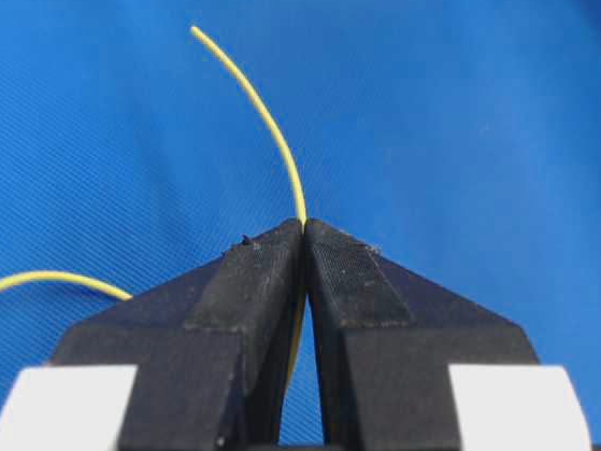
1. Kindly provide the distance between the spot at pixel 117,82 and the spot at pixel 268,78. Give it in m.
0.051 m or so.
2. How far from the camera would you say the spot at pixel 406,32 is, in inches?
It's about 10.1 in away.
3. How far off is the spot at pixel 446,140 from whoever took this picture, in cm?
Looks like 24.6 cm.
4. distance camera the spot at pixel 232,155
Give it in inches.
The camera is 8.8 in from the spot at pixel 232,155.
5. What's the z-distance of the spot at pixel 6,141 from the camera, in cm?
Depth: 20.4 cm.
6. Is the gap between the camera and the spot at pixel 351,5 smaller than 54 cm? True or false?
True.
